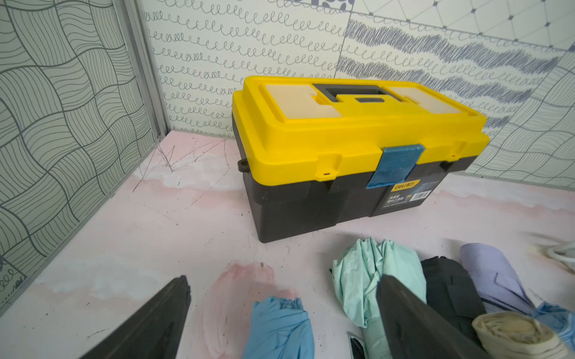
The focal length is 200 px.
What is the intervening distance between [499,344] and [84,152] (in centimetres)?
56.4

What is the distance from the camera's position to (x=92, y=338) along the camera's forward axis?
0.202 meters

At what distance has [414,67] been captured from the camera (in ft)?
1.330

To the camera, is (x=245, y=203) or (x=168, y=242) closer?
(x=168, y=242)

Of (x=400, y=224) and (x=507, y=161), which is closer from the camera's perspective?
(x=400, y=224)

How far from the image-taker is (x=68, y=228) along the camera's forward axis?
1.051ft

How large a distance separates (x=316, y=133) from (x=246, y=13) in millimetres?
314

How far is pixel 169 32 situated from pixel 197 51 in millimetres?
56

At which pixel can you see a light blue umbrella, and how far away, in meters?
(280, 326), 0.185 meters

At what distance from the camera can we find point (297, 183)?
0.697ft

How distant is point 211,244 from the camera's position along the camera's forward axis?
29.0 centimetres

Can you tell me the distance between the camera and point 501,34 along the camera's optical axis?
0.366 metres

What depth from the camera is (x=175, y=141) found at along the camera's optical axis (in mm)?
458

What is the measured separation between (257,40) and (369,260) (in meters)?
0.408

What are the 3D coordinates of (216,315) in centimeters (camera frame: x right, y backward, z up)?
(-7.7, -23.0, -15.0)

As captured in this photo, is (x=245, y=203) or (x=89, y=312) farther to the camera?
(x=245, y=203)

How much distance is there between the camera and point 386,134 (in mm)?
229

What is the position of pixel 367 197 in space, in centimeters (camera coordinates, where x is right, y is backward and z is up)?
(12.6, -30.2, -3.2)
